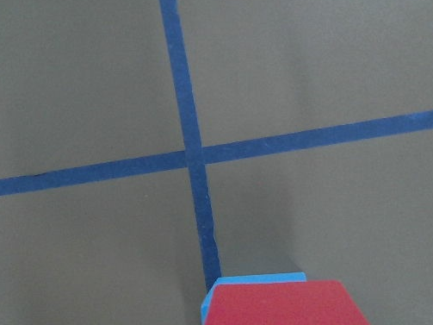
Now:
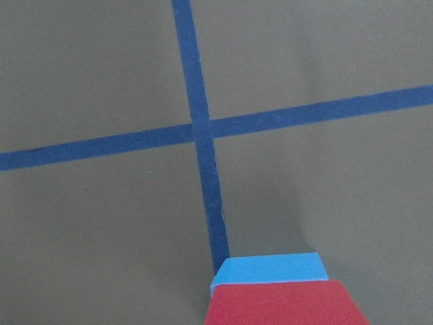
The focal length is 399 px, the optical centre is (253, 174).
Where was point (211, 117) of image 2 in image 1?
[203, 144]
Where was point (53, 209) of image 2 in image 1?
[54, 231]
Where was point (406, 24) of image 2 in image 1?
[385, 58]
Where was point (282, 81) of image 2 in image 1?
[270, 111]
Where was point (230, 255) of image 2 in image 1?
[221, 275]
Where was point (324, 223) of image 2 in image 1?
[310, 244]
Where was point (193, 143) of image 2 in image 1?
[186, 169]
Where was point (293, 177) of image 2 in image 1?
[280, 200]
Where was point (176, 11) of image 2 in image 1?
[170, 46]
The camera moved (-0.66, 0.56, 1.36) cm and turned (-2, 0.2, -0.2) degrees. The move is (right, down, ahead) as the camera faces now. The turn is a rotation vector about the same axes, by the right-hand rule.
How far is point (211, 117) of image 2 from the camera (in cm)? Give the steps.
Match in image 1: (203, 144)
Lens distortion: small
With the camera's turn undone = (203, 144) rotated by (2, -0.2, 0.2) degrees = (202, 130)
Shift in y = 130 − 117 = 13 px
Pixels from centre = 130 − 174 = -44 px
Depth = (focal length × move down − pixels from centre × move ahead) ÷ shift = (399 × 0.56 − (-44) × 1.36) ÷ 13 = (223.44 − (-59.84)) ÷ 13 = 283.28 ÷ 13 = 21.8 cm
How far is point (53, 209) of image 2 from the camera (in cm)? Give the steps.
Match in image 1: (54, 231)
Lens distortion: small
With the camera's turn undone = (54, 231) rotated by (2, -0.2, 0.2) degrees = (53, 216)
Shift in y = 216 − 209 = 7 px, too small to triangulate
Depth by eye ≈ 22.5 cm
